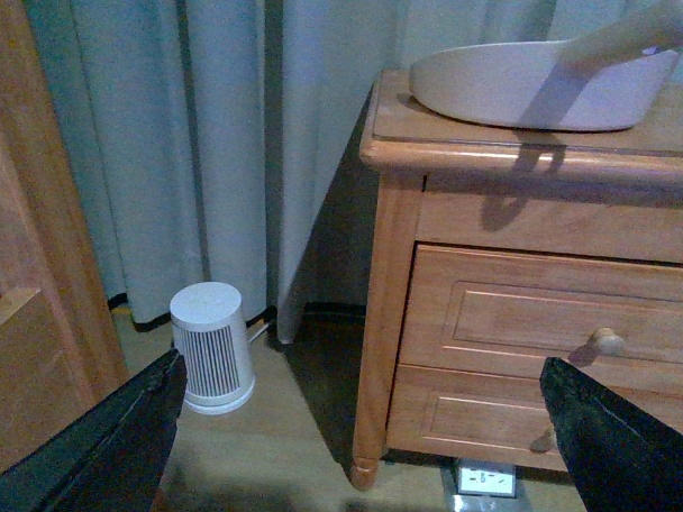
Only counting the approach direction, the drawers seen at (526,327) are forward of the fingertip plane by 26.1 centimeters.
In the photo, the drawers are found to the right of the gripper.
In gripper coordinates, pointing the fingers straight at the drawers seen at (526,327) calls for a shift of 18.2 centimeters right and 18.2 centimeters down.
